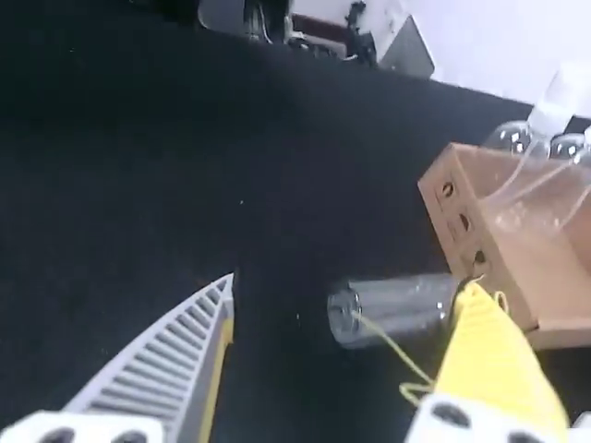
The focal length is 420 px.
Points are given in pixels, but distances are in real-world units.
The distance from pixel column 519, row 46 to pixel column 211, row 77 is 33.7 inches.
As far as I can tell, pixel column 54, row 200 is 10.8 inches from the camera.
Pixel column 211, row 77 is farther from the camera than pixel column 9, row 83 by 2.6 inches.
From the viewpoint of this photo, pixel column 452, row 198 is 13.2 inches away.
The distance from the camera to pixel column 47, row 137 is 11.9 inches.
